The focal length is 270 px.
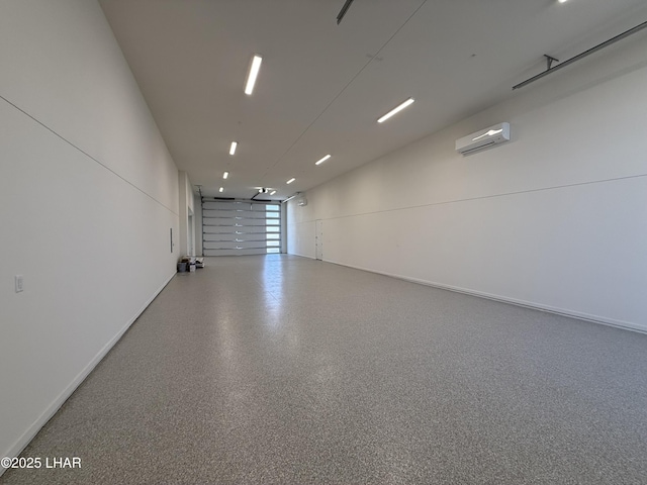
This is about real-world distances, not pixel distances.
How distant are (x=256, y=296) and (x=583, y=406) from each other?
197 inches

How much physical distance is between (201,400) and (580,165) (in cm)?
582

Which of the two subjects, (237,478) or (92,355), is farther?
(92,355)

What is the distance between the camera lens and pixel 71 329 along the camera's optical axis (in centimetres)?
220

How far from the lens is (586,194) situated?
4023 mm

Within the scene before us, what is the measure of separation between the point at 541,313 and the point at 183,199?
1090cm

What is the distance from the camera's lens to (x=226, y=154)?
26.3ft

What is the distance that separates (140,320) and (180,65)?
3848 millimetres

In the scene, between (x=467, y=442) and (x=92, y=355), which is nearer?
(x=467, y=442)

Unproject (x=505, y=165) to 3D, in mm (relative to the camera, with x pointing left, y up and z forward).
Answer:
(-3473, 1472, 5066)

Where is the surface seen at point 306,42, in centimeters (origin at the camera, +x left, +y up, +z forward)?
(21, 257, 343)

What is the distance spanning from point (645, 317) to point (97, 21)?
7431 millimetres

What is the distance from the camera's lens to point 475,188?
222 inches

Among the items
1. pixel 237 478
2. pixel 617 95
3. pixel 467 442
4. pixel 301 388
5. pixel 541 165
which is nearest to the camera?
pixel 237 478

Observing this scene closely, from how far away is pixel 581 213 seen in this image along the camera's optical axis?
408 cm

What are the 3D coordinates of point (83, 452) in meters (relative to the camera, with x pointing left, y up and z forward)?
(1.44, -1.26, 1.60)

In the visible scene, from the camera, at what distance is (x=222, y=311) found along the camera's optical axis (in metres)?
4.57

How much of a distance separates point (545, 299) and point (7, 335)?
6355mm

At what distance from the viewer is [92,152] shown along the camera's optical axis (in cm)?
263

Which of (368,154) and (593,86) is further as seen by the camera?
(368,154)

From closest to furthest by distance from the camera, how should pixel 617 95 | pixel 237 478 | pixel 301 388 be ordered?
pixel 237 478
pixel 301 388
pixel 617 95

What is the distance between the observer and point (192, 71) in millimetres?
3980

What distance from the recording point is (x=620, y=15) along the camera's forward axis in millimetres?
3074
